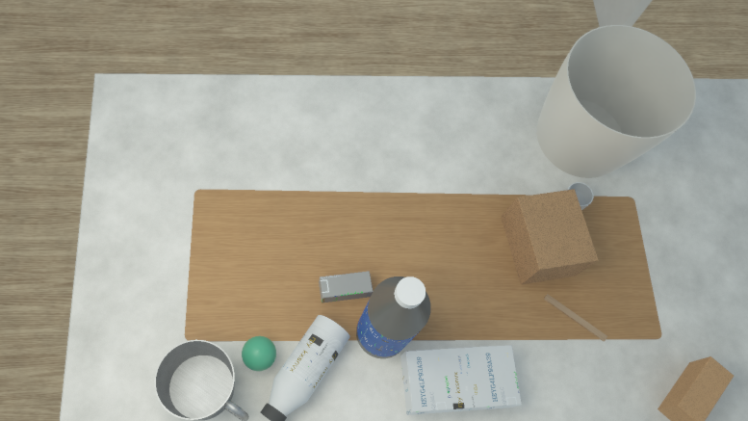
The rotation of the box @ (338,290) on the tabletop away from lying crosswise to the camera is 10 deg.
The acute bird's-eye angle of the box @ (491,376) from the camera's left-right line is 5 deg.
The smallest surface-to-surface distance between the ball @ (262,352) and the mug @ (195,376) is 1.6 centimetres.
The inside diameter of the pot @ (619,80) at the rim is 16.9 centimetres.
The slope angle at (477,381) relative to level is 0 deg.
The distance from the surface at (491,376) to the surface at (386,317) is 19.5 centimetres.
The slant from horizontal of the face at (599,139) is 87 deg.
